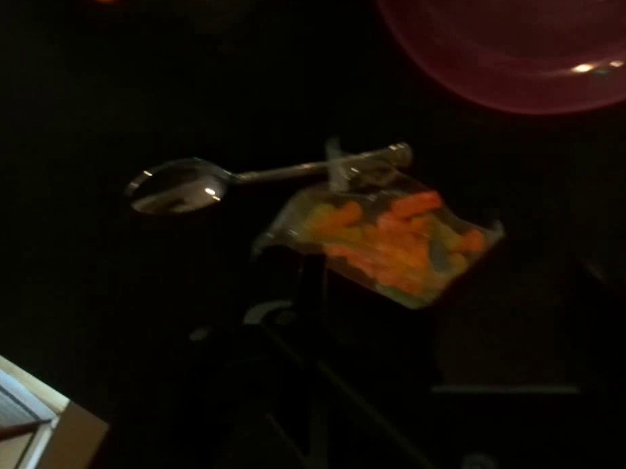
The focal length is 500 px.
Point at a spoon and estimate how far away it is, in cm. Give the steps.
Pixel: (179, 185)
Edge pixels: (125, 194), (412, 153)
Span in pixels = √((412 - 125)² + (194 - 153)²) = 290 px
Real span ≈ 16.1 cm
Depth = focal length × real span / span in pixels = 500 × 16.1 / 290 = 27.8 cm
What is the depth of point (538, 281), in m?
0.340
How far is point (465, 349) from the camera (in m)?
0.390
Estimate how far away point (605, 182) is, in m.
0.287
